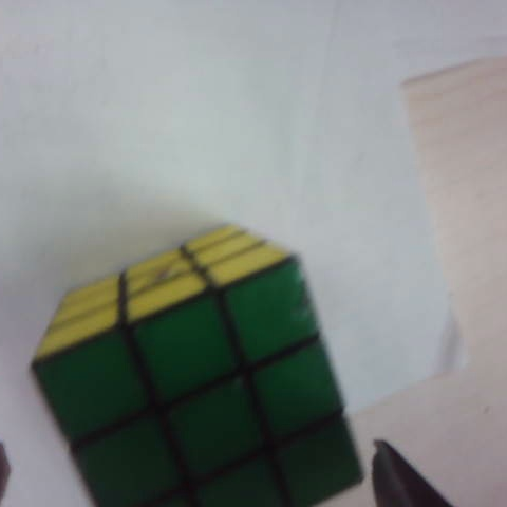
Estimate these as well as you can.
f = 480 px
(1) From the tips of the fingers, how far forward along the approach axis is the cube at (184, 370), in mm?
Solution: 8
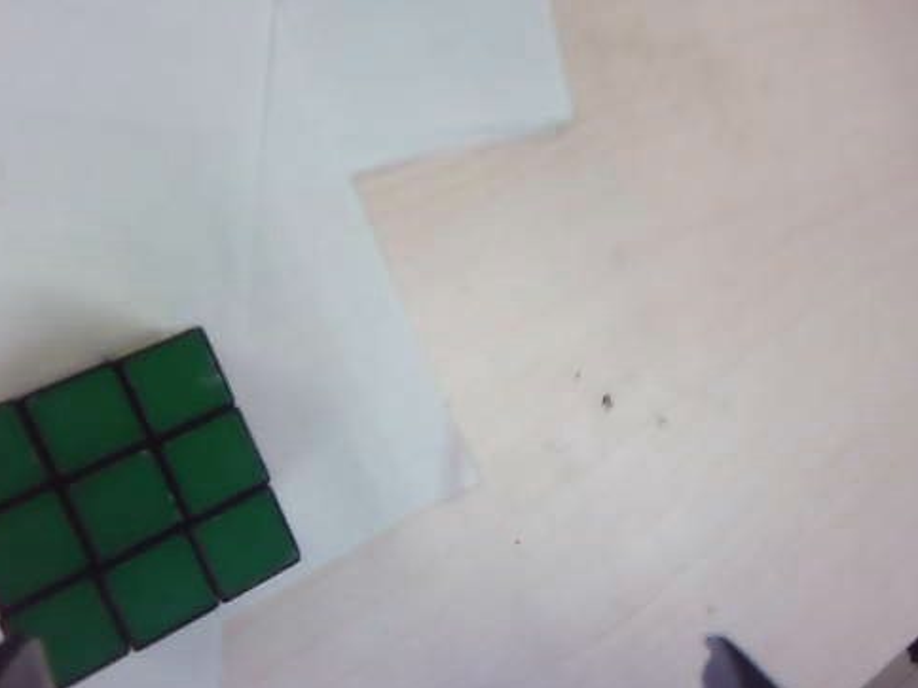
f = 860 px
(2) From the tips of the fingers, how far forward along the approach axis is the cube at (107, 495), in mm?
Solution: 68
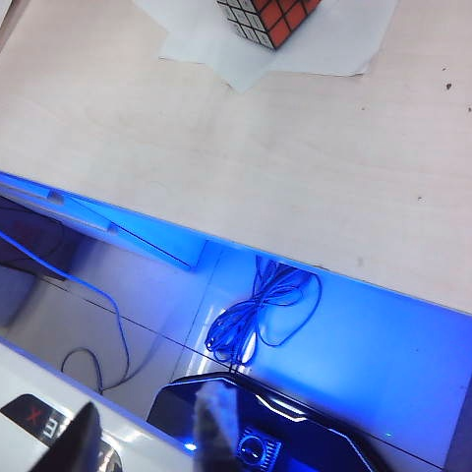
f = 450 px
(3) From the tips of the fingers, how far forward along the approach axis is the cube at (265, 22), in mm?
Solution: 334
